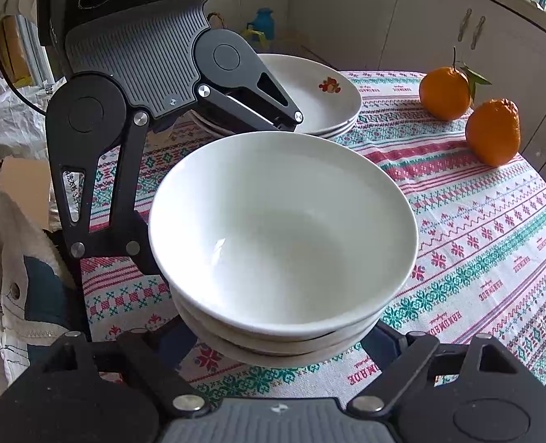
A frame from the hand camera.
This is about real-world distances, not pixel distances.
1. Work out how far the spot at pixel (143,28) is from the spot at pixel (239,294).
14.4 centimeters
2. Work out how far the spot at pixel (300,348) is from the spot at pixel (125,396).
5.7 centimeters
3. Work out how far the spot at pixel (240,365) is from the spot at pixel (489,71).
112.0 centimeters
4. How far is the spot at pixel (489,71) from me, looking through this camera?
74.4 centimeters
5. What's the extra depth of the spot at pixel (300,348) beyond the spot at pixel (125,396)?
3.9 centimeters
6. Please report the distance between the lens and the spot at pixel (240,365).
17.4 centimeters
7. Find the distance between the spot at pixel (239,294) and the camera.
13.3 centimeters
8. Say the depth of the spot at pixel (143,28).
12.4 centimeters
